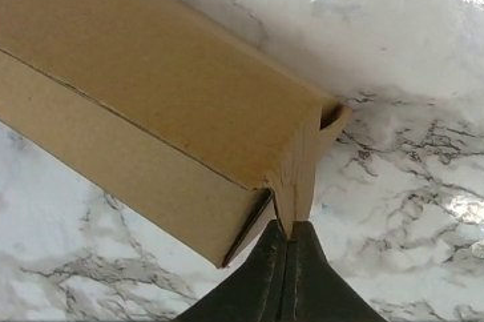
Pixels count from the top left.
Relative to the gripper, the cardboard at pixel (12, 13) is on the left.
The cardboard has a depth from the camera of 0.158 m.
